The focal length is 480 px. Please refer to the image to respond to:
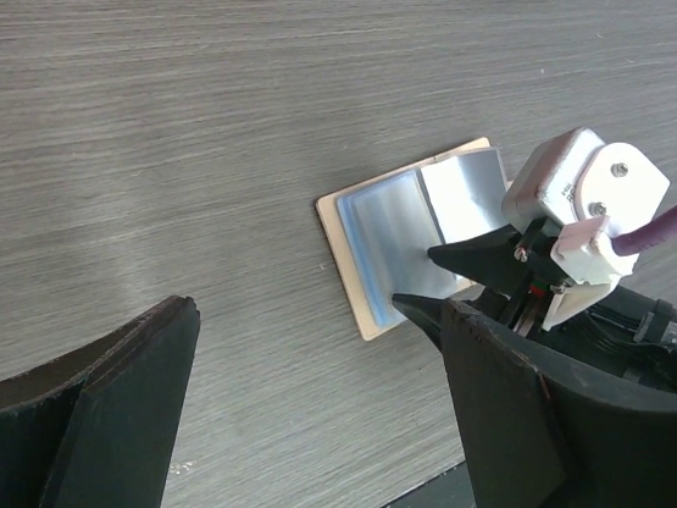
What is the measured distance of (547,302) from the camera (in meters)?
0.215

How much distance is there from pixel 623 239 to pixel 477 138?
0.241 meters

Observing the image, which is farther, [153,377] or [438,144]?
[438,144]

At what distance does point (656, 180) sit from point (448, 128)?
0.213 meters

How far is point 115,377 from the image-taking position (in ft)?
0.292

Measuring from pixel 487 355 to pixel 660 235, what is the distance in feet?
0.305

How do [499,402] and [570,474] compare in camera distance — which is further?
[499,402]

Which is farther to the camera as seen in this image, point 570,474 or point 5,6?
point 5,6

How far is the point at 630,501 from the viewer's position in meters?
0.062

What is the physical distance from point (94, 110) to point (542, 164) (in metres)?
0.233

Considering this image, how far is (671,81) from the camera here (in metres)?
0.516

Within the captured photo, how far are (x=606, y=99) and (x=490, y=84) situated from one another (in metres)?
0.151

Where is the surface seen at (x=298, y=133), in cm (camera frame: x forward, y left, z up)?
(31.7, 2.7, 8.0)

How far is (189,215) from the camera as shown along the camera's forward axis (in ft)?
0.930

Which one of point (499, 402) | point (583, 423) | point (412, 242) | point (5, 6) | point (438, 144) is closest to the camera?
point (583, 423)

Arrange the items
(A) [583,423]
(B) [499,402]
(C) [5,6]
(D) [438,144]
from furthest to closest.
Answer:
(D) [438,144], (C) [5,6], (B) [499,402], (A) [583,423]

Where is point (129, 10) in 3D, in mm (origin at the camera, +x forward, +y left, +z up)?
(272, 122, 142)

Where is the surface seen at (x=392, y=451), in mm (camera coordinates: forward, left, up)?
(341, -38, -139)

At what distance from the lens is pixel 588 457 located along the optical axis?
0.067m

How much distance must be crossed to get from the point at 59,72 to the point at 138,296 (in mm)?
130

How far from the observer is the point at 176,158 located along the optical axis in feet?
0.923

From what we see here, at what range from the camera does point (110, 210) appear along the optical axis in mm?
264

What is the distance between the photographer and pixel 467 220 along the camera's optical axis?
14.33 inches
